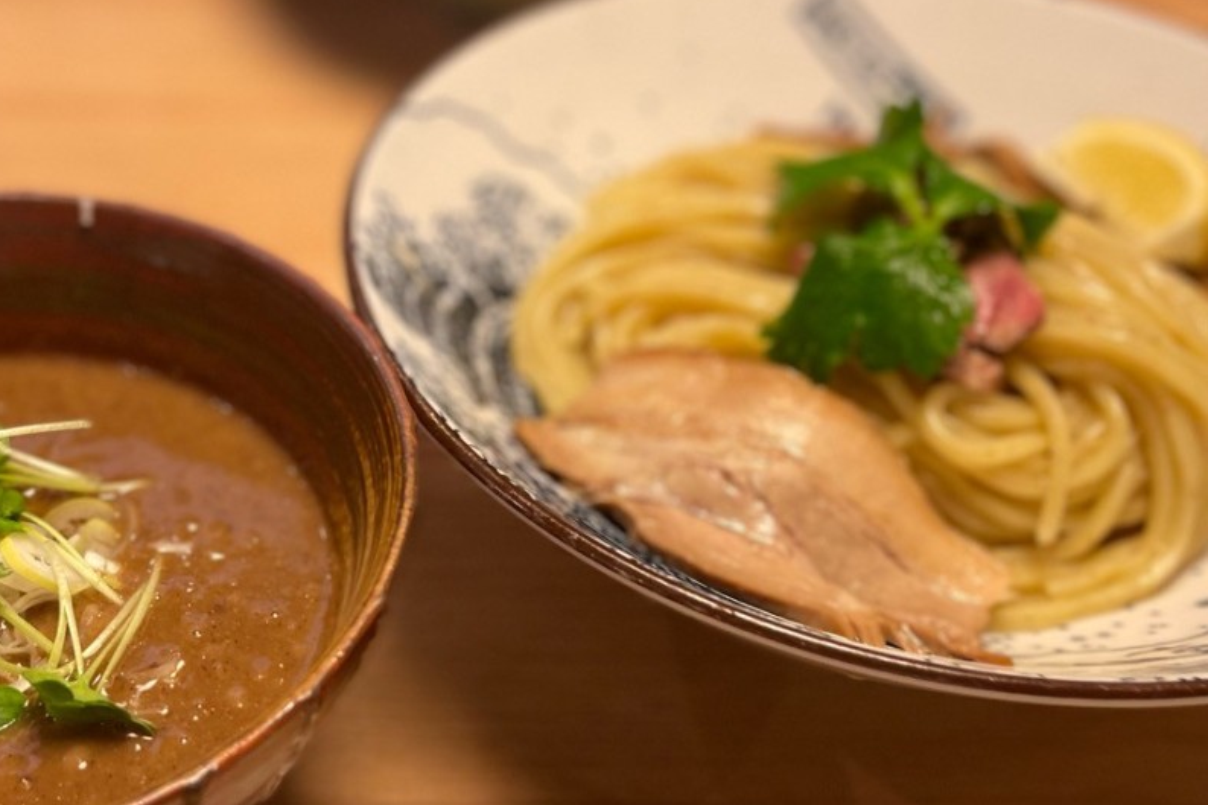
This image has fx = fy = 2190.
Along the camera's viewing axis, the chashu pork slice @ (x=773, y=496) is 45.4 cm out.
Along the camera's viewing axis, pixel (x=723, y=673) is 46.4 cm out.
Along the camera's viewing axis, pixel (x=114, y=722) is 38.9 cm out.
Along the camera's viewing axis, pixel (x=461, y=516) is 49.8 cm out.
Along the camera's viewing axis, pixel (x=554, y=600) is 48.0 cm out.
The direct distance between pixel (x=461, y=516) and the chashu pork slice @ (x=773, y=496) works out to 7.8 cm.
